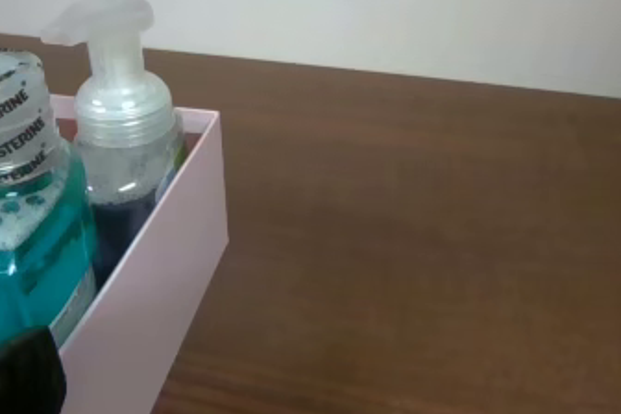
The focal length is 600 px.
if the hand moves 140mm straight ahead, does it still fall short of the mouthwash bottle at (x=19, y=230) no
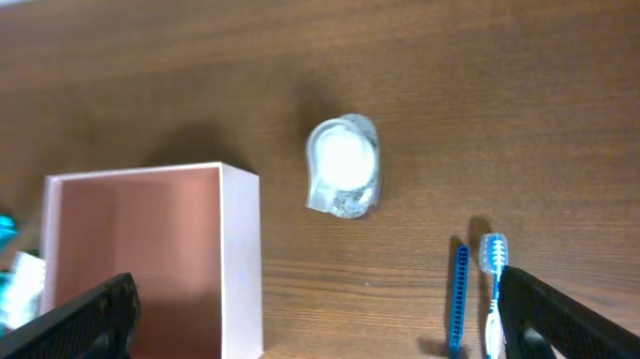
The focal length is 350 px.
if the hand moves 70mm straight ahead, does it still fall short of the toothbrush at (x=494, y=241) yes
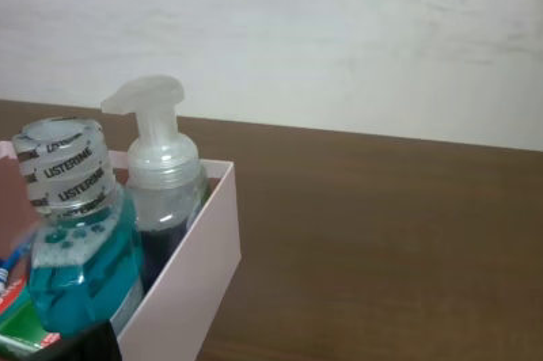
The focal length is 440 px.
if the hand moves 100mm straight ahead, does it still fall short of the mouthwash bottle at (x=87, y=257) no
